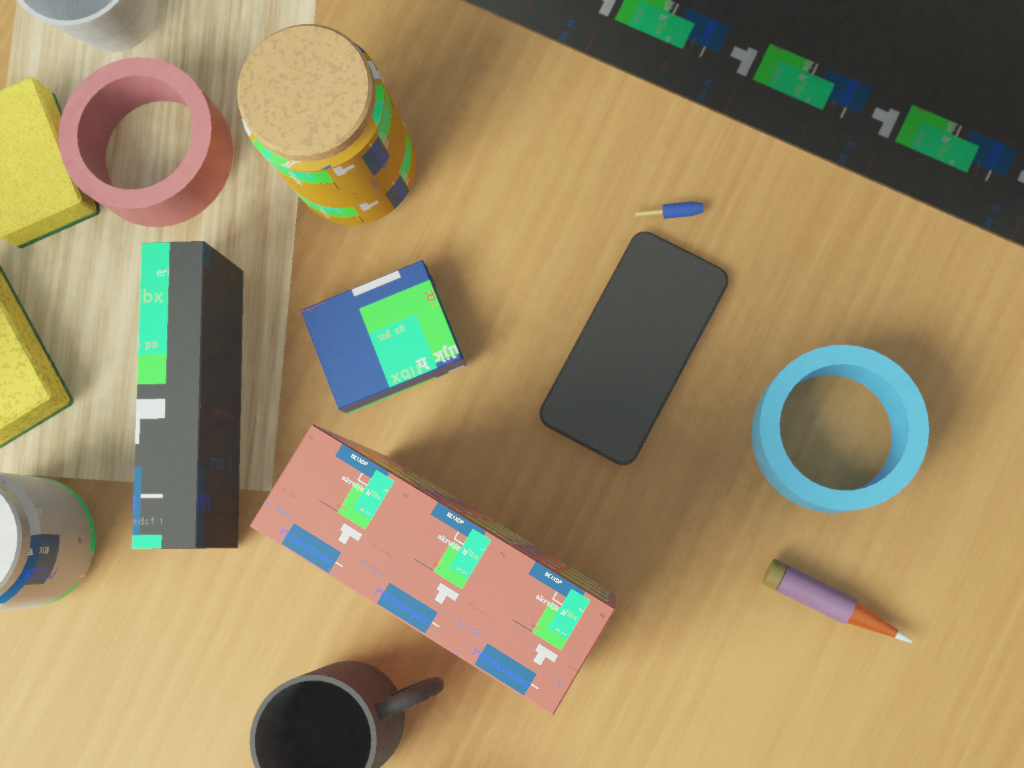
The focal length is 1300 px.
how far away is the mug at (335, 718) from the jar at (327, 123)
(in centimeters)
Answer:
roughly 36.9 cm
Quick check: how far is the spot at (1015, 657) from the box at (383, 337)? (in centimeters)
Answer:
roughly 43.8 cm
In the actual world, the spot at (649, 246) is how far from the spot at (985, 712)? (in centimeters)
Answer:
roughly 35.5 cm
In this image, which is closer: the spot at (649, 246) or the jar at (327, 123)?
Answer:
the jar at (327, 123)
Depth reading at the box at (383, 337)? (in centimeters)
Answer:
roughly 82.1 cm
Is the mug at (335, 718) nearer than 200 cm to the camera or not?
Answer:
yes
